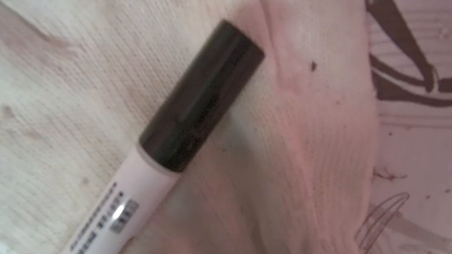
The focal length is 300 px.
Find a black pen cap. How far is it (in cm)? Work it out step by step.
Position in the image: (219, 73)
Endpoints: (156, 161), (245, 35)
Apparent size = sqrt((245 - 156)^2 + (161 - 35)^2) = 154 px
Physical size: about 3.5 cm
Distance = focal length * physical size / apparent size = 300 * 3.5 / 154 = 6.8 cm
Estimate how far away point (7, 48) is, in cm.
7.5
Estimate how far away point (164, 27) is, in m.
0.080
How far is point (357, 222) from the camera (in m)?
0.097
